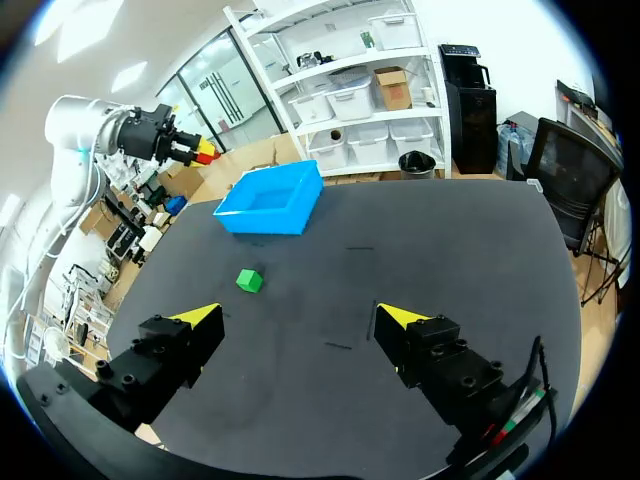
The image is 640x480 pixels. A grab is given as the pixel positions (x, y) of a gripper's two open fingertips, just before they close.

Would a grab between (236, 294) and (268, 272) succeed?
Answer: Yes

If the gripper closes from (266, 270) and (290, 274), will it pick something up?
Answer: No

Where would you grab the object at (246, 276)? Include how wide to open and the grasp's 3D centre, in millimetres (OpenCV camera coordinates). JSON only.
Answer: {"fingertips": [[243, 296], [259, 270]], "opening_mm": 58, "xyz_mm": [-101, 90, 367]}

